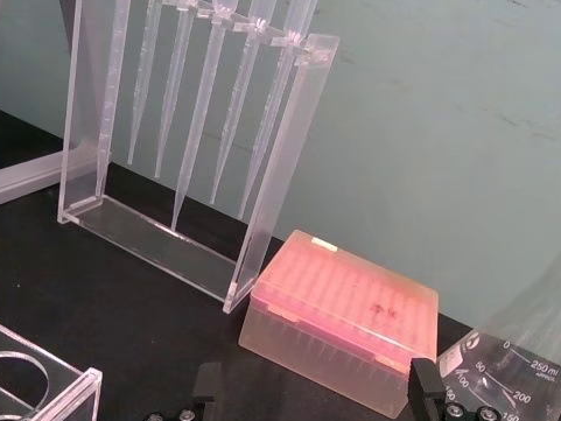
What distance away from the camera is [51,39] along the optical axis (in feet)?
2.565

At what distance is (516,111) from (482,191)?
108mm

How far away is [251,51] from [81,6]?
0.109 meters

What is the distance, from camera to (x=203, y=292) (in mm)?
324

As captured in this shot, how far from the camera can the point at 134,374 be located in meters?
0.246

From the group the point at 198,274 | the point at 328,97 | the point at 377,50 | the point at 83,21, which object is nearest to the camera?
the point at 83,21

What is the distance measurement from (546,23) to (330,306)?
0.449 m

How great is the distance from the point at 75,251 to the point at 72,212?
0.130 ft

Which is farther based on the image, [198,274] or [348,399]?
[198,274]

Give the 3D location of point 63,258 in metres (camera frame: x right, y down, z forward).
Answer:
(-0.152, 0.034, 0.319)

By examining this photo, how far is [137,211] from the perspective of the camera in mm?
380

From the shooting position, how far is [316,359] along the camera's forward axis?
270mm

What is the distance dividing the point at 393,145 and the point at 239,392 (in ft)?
1.487

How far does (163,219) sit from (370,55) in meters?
0.360

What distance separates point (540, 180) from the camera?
0.575 metres

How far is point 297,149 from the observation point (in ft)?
0.961

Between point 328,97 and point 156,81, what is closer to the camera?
point 328,97

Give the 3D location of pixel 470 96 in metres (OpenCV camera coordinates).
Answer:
(0.234, -0.140, 0.569)

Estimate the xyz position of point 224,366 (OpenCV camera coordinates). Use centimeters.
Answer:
(-3.3, 9.3, 26.9)

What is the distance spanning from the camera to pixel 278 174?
0.280 m

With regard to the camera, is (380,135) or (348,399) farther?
(380,135)

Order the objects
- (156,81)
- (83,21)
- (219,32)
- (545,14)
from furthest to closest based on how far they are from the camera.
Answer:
(156,81)
(545,14)
(83,21)
(219,32)

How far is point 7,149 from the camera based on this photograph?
430 mm
